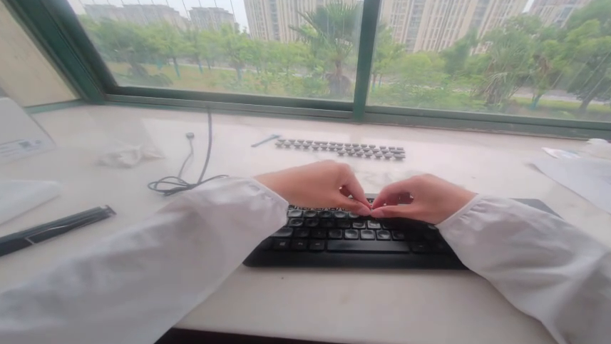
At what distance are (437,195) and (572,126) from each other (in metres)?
0.90

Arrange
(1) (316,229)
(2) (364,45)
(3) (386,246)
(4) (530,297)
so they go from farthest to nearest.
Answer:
(2) (364,45) → (1) (316,229) → (3) (386,246) → (4) (530,297)

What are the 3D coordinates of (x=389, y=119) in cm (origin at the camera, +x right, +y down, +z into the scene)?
(29.8, -24.6, 75.1)

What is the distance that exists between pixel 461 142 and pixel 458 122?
0.645 feet

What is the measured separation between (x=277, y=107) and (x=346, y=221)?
2.208 feet

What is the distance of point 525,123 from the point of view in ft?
2.14

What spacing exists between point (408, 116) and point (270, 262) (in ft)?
2.42

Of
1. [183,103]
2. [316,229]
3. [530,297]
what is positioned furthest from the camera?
[183,103]

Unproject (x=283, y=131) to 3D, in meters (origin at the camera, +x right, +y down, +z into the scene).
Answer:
(-0.057, -0.148, 0.667)

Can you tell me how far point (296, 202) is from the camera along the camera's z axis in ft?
0.77

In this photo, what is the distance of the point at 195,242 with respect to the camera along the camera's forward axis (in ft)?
0.63

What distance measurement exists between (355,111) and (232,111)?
1.393ft

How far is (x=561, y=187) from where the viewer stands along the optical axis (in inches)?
13.03

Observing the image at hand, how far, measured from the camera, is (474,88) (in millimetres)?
4324

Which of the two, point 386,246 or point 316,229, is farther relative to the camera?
point 316,229

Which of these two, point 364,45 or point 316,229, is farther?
point 364,45

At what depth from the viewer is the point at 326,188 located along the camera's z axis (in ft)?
0.78

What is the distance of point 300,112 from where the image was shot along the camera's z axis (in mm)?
803

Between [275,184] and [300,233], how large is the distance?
86 millimetres

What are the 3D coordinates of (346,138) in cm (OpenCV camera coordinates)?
(11.5, -12.3, 60.9)

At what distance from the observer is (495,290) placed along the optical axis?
0.18 m

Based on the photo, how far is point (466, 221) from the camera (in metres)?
0.18
